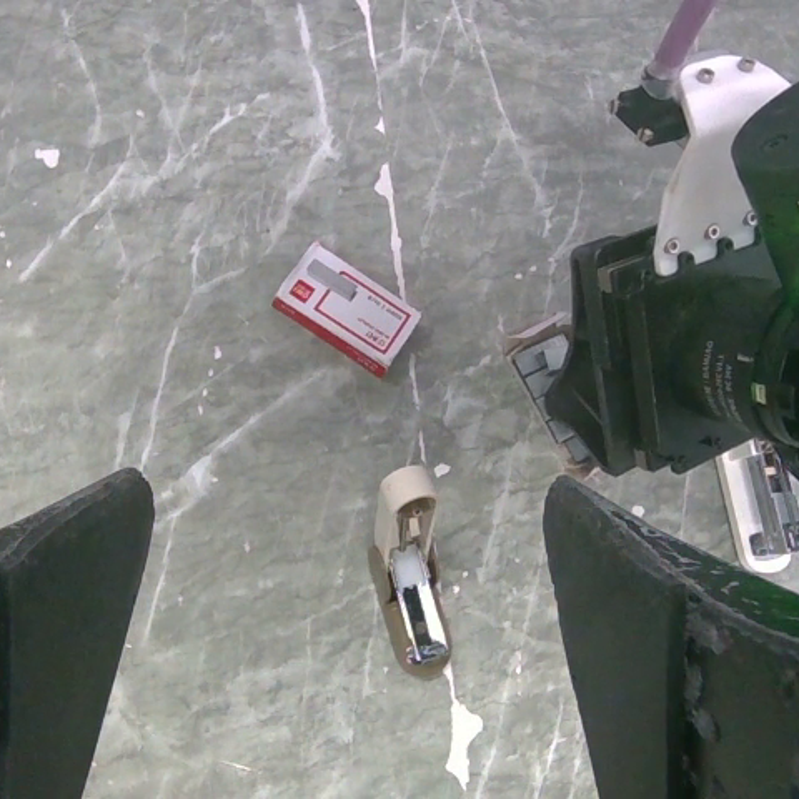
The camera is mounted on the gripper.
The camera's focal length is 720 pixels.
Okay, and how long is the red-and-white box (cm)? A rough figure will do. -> 7 centimeters
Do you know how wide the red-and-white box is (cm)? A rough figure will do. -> 4 centimeters
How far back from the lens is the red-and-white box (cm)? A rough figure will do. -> 37 centimeters
